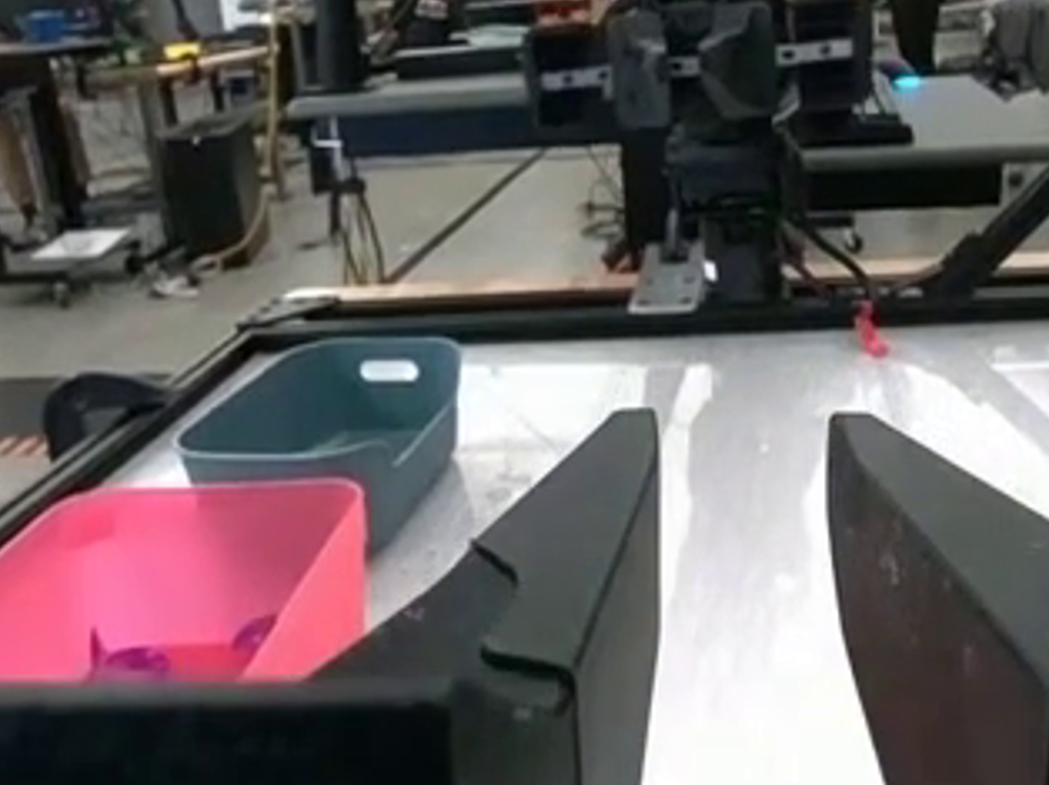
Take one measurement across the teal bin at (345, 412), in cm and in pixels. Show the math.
Actual size: about 11.8 cm
Opposite edges: (248, 383), (448, 459)
Size in the image = sqrt((448 - 248)^2 + (459 - 383)^2) = 214 px
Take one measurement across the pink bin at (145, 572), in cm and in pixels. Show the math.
Actual size: about 6.2 cm
Opposite edges: (108, 492), (108, 649)
Size in the image = 649 - 492 = 157 px
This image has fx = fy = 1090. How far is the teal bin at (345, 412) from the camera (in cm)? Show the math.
Depth = focal length * actual size / size in the image = 1090 * 11.8 / 214 = 60.1 cm
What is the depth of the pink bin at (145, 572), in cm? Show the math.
Depth = focal length * actual size / size in the image = 1090 * 6.2 / 157 = 43.0 cm
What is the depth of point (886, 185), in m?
1.055
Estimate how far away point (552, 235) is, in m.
4.141
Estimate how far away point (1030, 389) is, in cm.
62.9
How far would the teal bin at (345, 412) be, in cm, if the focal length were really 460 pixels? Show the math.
Depth = focal length * actual size / size in the image = 460 * 11.8 / 214 = 25.4 cm
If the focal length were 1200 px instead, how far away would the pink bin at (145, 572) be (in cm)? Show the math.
Depth = focal length * actual size / size in the image = 1200 * 6.2 / 157 = 47.4 cm
